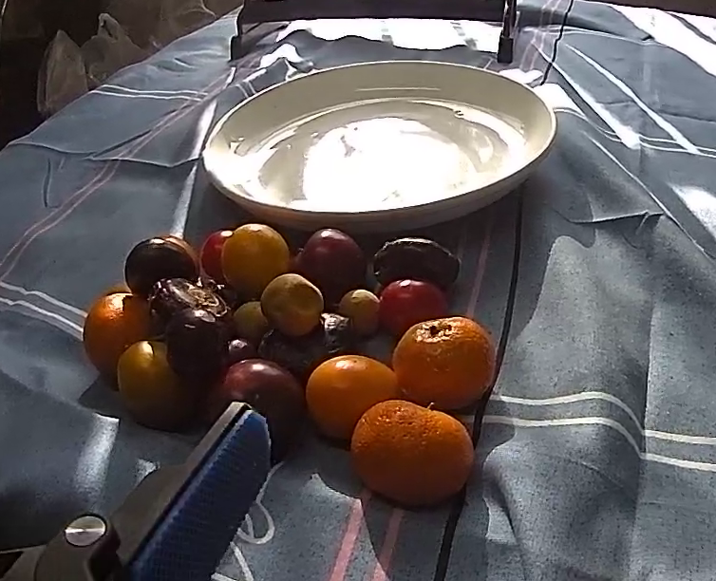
> How far does the camera sit from the plate @ <380, 157>, in centimeters? Leave out the unit.
42.3
> How far does the camera sit from the point at <531, 260>, in centimeters? Leave out the unit.
31.6
> How far does the camera sit from the point at <114, 365>, in centimeters? Leave out the unit.
26.5
> How far does the camera sit from the point at <612, 87>, in centimeters? Leave out the unit.
52.1
> How far does the camera sit from the point at <333, 285>, in centimeters? Leave out the unit.
29.8
